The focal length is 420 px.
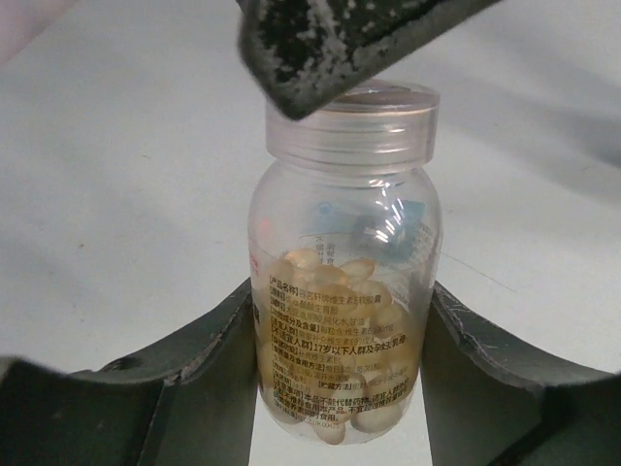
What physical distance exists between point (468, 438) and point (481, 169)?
349 millimetres

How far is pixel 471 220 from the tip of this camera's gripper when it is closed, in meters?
0.26

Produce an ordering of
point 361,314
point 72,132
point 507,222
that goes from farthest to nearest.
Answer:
point 72,132, point 507,222, point 361,314

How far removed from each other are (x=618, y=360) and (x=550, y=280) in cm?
7.8

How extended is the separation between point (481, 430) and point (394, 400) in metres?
0.04

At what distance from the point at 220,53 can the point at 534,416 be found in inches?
20.06

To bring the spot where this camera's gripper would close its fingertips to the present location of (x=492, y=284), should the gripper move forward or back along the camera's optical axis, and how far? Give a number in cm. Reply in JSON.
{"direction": "forward", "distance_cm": 19.1}

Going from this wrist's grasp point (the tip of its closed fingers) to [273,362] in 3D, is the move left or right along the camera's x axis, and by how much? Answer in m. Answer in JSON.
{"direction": "left", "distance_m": 0.022}

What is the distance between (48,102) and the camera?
48.2 centimetres

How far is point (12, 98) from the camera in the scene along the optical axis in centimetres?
49.1

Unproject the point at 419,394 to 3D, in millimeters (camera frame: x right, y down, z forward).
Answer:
(84, 124, 312)

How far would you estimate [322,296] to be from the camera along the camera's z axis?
0.10 meters

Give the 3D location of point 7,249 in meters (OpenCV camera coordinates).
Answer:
(-0.277, 0.016, 0.408)

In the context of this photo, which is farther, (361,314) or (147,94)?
(147,94)

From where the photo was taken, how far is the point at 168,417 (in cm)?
6.2

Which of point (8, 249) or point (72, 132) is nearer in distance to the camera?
point (8, 249)

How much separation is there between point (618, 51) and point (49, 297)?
0.62 m

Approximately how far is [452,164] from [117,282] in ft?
1.06

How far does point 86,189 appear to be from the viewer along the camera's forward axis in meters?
0.43

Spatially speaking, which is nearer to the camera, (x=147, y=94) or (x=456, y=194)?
(x=456, y=194)

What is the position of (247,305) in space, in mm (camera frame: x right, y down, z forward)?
(-17, 20, 116)

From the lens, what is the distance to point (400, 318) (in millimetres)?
100

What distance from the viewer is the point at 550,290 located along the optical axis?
1.088 feet

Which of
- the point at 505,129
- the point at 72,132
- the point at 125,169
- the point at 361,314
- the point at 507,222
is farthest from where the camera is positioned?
the point at 72,132

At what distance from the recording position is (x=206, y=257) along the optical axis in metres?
0.38

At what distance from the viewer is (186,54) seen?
0.49 meters

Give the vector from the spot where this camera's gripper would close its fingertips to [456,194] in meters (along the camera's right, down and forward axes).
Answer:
(0.124, -0.055, 0.229)
